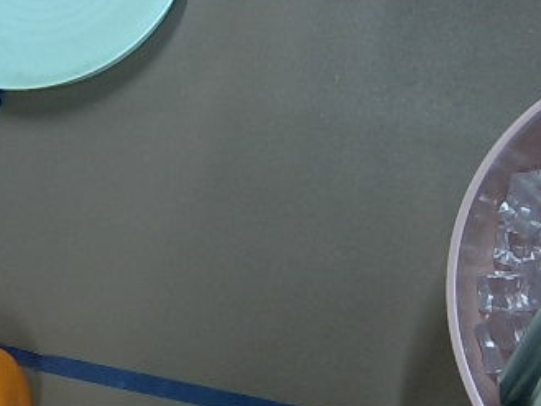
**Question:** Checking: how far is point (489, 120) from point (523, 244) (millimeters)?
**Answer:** 82 millimeters

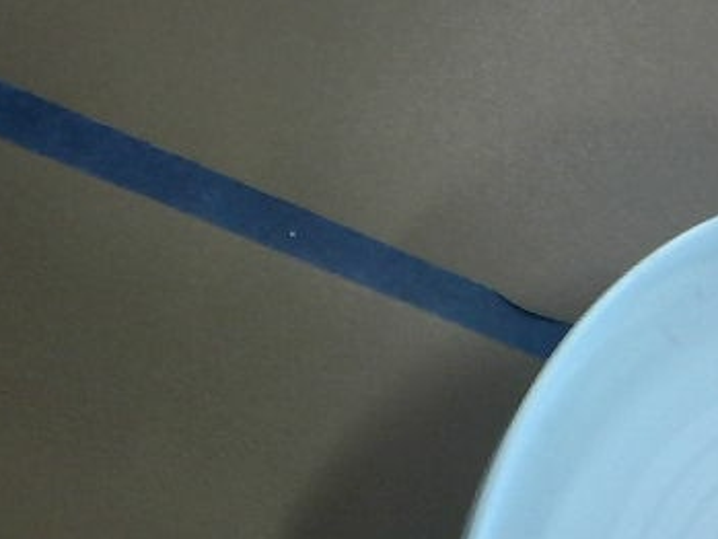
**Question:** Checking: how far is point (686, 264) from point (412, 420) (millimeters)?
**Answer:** 64 millimeters

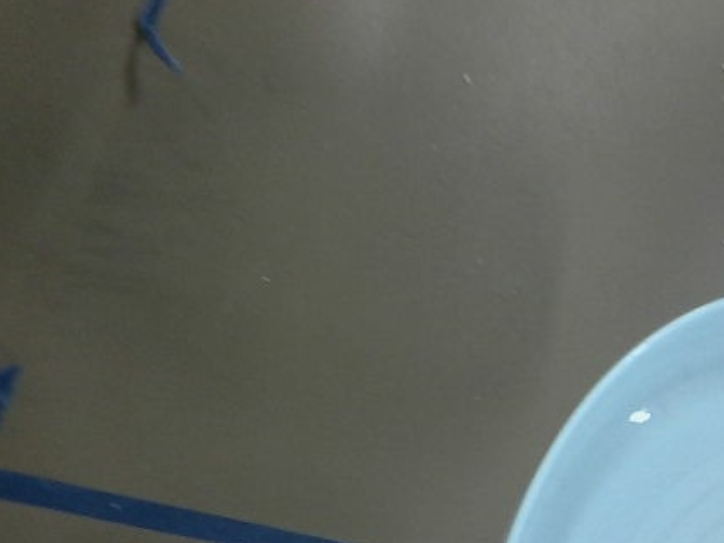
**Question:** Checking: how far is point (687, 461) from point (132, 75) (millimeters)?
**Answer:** 242 millimeters

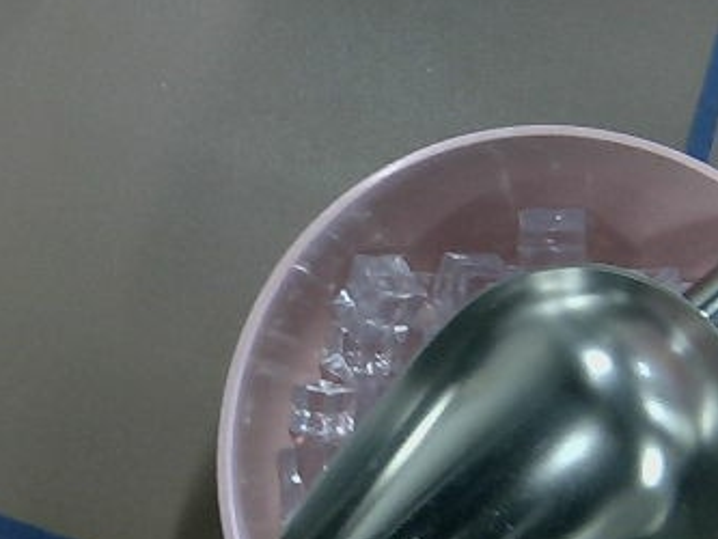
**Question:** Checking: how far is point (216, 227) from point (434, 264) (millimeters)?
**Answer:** 90 millimeters

